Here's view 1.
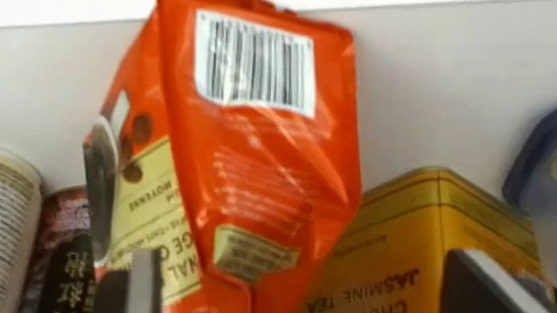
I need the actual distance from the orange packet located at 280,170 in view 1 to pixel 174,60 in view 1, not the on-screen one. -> Around 4.6 centimetres.
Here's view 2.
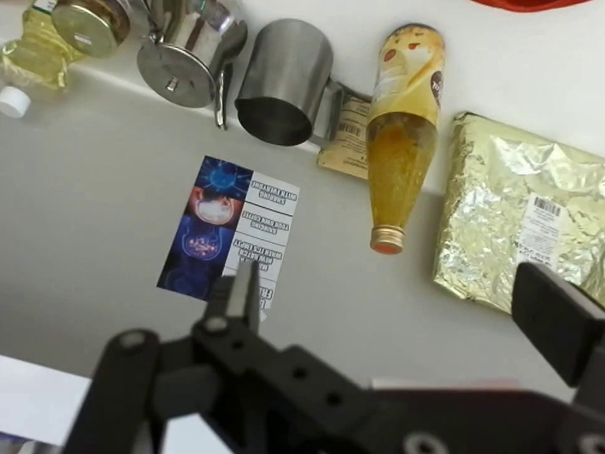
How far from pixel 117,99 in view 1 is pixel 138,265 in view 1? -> Around 10.3 centimetres.
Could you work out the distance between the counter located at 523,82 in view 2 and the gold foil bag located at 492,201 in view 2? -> Around 15.1 centimetres.
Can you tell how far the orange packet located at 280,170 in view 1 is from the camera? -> Around 21.6 centimetres.
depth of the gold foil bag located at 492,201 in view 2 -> Around 61.1 centimetres.
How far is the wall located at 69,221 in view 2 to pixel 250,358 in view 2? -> Around 46.6 centimetres.
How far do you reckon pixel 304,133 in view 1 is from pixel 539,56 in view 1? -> Around 8.9 centimetres.
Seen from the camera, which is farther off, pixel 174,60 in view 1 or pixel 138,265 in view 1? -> Pixel 174,60 in view 1.
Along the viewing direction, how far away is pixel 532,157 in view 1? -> Around 29.6 centimetres.
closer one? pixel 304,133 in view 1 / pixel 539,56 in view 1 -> Pixel 304,133 in view 1.
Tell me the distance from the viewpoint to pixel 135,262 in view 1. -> Around 15.0 centimetres.
